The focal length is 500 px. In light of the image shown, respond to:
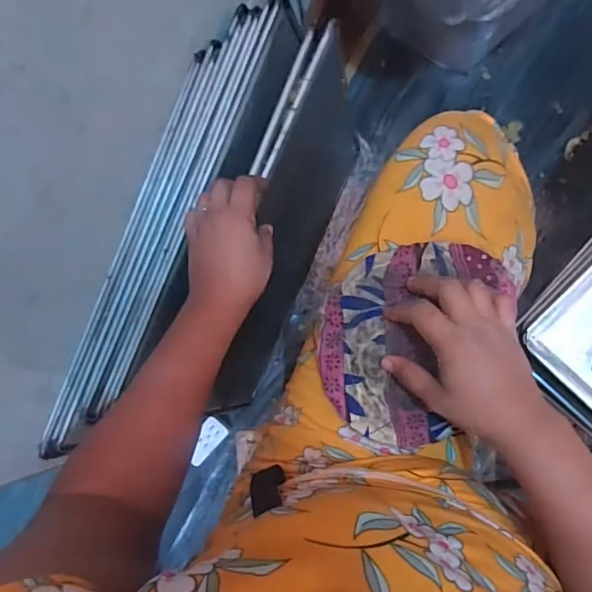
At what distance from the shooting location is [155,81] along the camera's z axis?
48.9cm

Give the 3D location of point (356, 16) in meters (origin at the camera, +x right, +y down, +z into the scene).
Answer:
(0.102, -0.415, 0.864)

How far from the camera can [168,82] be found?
1.673 ft

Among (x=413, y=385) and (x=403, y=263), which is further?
(x=403, y=263)

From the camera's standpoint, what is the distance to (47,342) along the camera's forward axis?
19.58 inches

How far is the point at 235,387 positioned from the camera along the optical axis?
721 mm

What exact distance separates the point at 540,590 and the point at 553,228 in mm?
621

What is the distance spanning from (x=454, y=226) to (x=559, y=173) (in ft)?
1.566

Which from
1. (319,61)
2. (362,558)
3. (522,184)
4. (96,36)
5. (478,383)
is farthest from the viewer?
(319,61)

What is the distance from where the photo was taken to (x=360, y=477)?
385 millimetres

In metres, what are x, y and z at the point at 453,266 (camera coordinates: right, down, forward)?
(0.132, -0.019, 0.414)

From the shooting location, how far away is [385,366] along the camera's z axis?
0.409m

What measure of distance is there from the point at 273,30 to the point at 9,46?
27.2cm

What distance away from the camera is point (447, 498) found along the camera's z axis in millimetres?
353

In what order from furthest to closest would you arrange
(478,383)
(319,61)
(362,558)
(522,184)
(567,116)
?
(567,116), (319,61), (522,184), (478,383), (362,558)

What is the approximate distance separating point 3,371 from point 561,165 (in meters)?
0.801

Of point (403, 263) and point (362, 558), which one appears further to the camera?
point (403, 263)

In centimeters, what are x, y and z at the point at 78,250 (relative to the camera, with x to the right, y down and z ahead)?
(-19.6, -3.3, 48.8)

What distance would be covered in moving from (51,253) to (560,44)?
2.543 ft

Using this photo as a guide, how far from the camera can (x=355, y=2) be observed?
0.856 m

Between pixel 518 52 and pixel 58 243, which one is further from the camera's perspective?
pixel 518 52

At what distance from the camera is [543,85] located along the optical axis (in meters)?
0.804

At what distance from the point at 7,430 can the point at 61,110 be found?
296 mm
